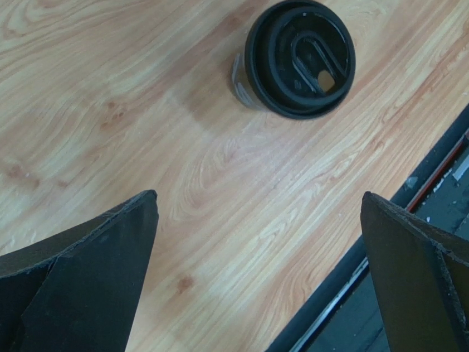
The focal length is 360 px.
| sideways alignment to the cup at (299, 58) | 1.1 inches right. |
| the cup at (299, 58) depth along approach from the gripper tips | 5.4 inches. |
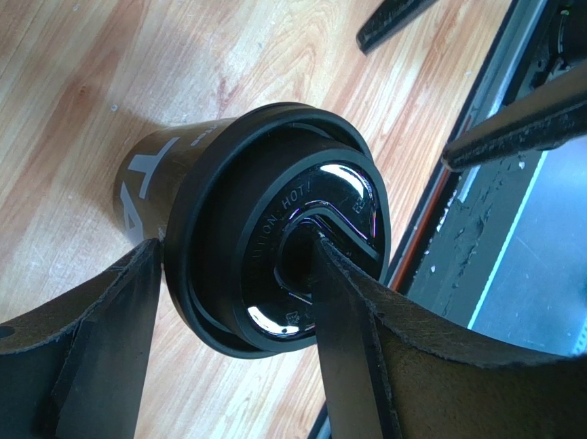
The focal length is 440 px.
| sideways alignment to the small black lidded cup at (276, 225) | 0.5 inches right. |
